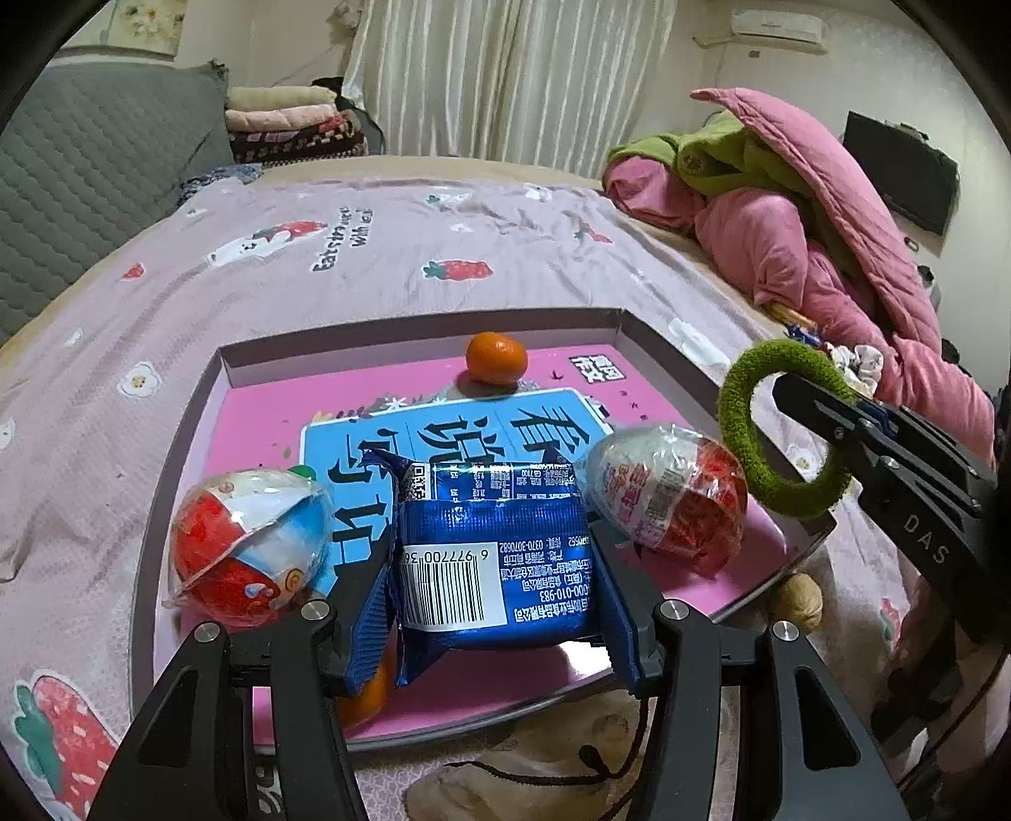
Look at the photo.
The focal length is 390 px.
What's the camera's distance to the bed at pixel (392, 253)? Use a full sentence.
The bed at pixel (392, 253) sits 39.2 cm from the camera.
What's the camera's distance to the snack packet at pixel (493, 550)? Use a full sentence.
The snack packet at pixel (493, 550) sits 9.5 cm from the camera.
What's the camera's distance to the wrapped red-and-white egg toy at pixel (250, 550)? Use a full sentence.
The wrapped red-and-white egg toy at pixel (250, 550) sits 9.7 cm from the camera.
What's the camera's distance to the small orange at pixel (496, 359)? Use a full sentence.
The small orange at pixel (496, 359) sits 22.2 cm from the camera.
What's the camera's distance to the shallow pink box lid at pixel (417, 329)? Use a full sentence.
The shallow pink box lid at pixel (417, 329) sits 24.9 cm from the camera.
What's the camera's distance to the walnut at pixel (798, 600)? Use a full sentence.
The walnut at pixel (798, 600) sits 12.3 cm from the camera.
